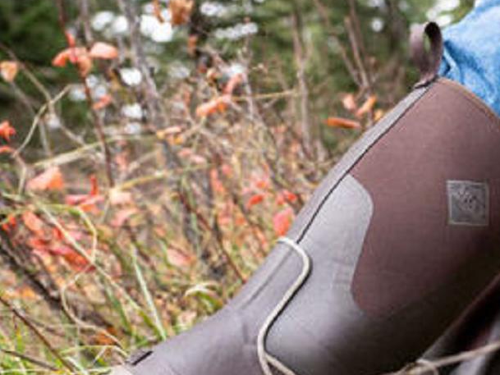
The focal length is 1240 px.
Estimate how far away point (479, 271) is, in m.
1.03
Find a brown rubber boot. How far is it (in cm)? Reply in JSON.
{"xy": [328, 327], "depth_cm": 99.1}
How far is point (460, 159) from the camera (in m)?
1.01
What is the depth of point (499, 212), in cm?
102.3
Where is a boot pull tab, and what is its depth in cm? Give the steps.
Position in the image: (426, 53)
Edges: (425, 84), (428, 20)
Size in the image = √((428 - 425)² + (84 - 20)²) = 64 px
True size ≈ 5.3 cm
Distance = focal length × true size / size in the image = 1240 × 5.3 / 64 = 102.7 cm
